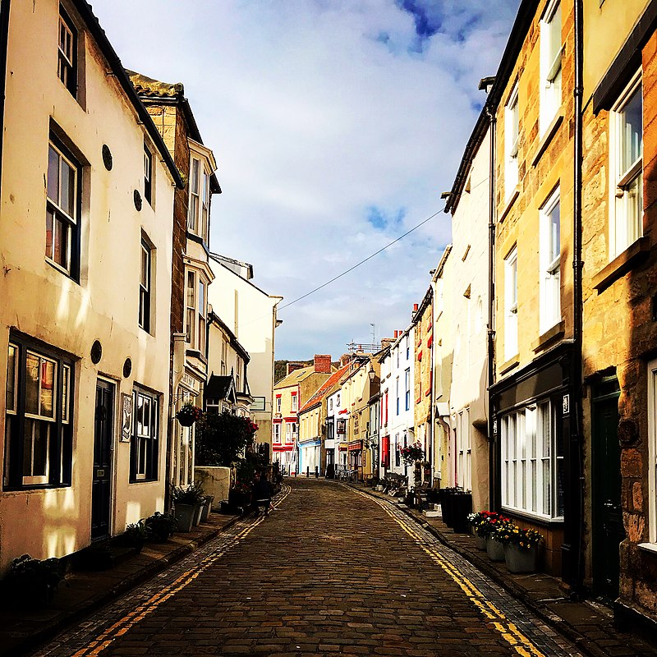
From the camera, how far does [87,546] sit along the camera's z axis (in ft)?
39.8

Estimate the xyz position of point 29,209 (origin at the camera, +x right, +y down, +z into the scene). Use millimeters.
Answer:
(-3333, -1334, 9555)

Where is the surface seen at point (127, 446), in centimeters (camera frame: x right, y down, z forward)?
(-355, 208, 1512)

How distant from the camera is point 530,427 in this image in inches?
538

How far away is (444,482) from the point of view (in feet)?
88.3

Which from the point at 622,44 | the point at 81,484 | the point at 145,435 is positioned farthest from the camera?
the point at 145,435

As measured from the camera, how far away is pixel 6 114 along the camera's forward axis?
881 centimetres

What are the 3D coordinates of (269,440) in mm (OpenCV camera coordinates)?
(-3409, 6509, 49688)

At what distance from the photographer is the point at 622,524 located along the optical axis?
898 centimetres

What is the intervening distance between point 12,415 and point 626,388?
652 cm

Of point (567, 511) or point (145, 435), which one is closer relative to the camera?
point (567, 511)

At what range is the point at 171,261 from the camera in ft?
63.0

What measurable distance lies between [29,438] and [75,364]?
1.86 meters

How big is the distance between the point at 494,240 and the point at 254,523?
9.66m

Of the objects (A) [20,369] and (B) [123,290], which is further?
(B) [123,290]

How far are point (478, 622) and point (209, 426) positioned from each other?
722 inches

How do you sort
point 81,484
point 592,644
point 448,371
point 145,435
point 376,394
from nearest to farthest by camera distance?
point 592,644 < point 81,484 < point 145,435 < point 448,371 < point 376,394

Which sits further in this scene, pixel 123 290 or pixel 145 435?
pixel 145 435

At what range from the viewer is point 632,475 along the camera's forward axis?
8367 mm

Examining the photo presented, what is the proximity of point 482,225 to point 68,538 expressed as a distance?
38.2ft

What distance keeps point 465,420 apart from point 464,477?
5.01 feet

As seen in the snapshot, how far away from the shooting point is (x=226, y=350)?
116ft

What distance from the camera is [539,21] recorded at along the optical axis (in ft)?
44.4
